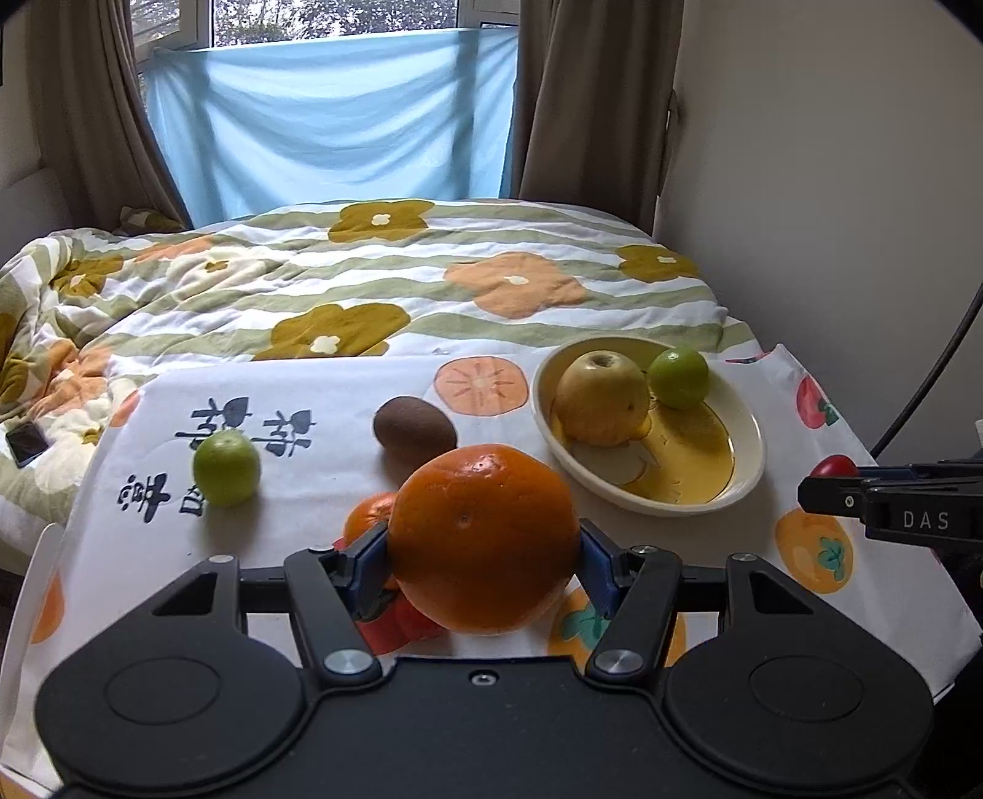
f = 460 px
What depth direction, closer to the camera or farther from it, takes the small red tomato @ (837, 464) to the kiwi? farther
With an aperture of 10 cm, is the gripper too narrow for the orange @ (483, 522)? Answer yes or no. no
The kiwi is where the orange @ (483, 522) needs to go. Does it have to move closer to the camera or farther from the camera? farther
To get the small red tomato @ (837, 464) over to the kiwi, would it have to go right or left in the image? left
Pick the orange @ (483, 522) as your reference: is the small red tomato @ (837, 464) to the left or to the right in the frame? right
